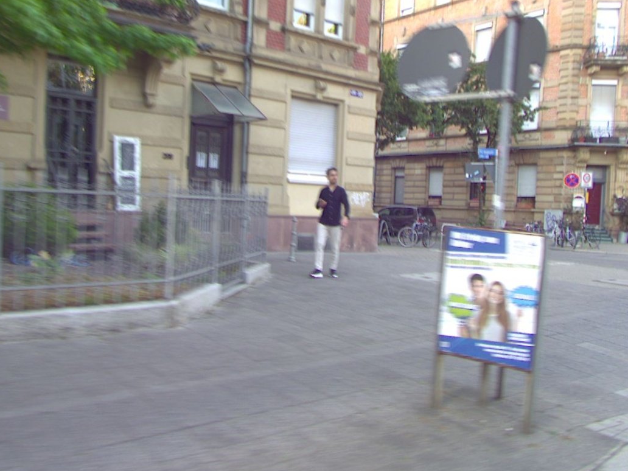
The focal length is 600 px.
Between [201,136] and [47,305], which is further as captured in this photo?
[201,136]

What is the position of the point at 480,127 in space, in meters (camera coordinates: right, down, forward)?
(7.76, -4.93, 29.22)

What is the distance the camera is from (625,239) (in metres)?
29.1

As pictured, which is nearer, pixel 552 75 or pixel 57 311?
pixel 57 311

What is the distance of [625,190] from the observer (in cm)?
2969

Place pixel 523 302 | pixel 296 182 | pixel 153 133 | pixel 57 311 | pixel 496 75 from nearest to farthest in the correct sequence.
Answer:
1. pixel 496 75
2. pixel 57 311
3. pixel 523 302
4. pixel 153 133
5. pixel 296 182

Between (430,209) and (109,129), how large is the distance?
22.8 m

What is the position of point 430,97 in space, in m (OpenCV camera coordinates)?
(0.87, -1.01, 4.66)

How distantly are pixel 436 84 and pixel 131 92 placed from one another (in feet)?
27.7

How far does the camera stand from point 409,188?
1458 inches

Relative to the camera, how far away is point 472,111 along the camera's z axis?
93.5 feet

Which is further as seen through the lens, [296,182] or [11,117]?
[296,182]

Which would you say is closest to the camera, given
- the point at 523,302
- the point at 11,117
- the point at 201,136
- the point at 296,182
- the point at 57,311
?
the point at 57,311

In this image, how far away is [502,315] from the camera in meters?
7.63

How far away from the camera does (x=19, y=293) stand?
5485mm

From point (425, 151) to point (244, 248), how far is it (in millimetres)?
28703

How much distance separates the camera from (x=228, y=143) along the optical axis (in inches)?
527

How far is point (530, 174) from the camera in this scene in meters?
31.6

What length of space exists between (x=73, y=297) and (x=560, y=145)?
1128 inches

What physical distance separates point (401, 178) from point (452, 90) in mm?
33723

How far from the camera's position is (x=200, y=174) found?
13010 millimetres

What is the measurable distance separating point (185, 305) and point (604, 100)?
28759mm

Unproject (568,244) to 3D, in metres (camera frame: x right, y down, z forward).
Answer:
(10.31, 0.33, 25.75)
